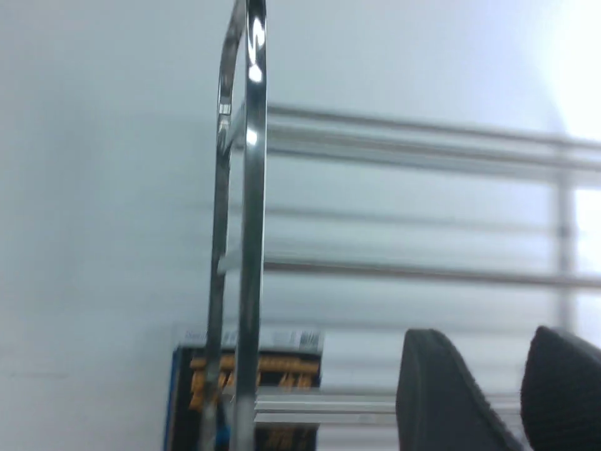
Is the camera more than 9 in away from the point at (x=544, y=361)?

nope

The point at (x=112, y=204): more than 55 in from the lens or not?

nope

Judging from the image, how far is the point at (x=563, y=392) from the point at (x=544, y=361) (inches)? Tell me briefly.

Looks like 0.3 in.

